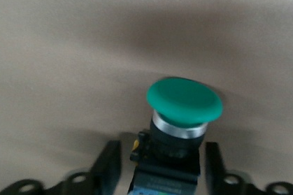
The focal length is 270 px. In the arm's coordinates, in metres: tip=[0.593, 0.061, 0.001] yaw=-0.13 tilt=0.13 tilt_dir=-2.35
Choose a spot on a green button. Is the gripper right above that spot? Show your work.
Green button: pixel (185, 99)
Spot straight below the gripper: (164, 157)
Error right in the image ~ 0.014 m
Error up in the image ~ 0.043 m
Image right, in the arm's axes = (cos(yaw), sin(yaw)) = (cos(-0.13), sin(-0.13)) = (0.992, -0.130)
Image up, in the arm's axes = (-sin(yaw), cos(yaw)) = (0.130, 0.992)
Move = error right * image right + error up * image up = 0.014 * (0.992, -0.130) + 0.043 * (0.130, 0.992) = (0.019, 0.041) m
Target = tip + move = (0.593, 0.061) + (0.019, 0.041) = (0.612, 0.102) m
Distance to move = sqrt(0.019**2 + 0.041**2) = 0.045 m
Lined up (within 0.02 m)? 0.045 >= 0.02, so no
